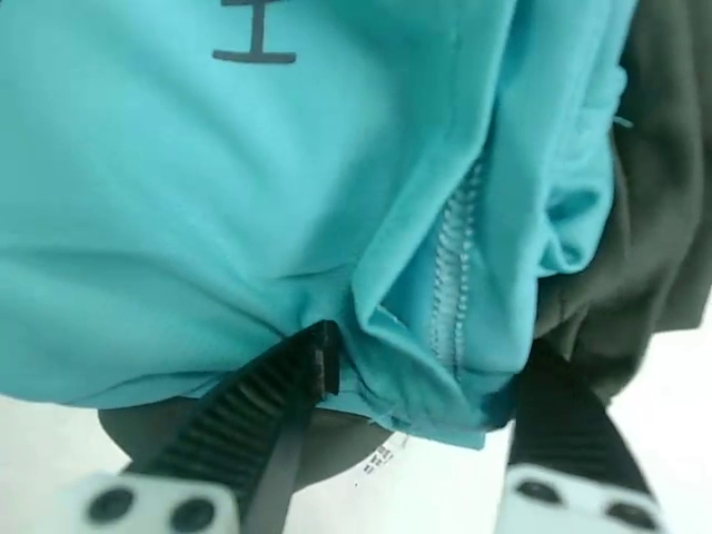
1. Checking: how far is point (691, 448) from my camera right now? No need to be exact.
Point (691, 448) sits about 201 millimeters away.
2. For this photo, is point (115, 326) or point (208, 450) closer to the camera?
The closer one is point (208, 450).
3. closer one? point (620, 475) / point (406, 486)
Closer: point (620, 475)
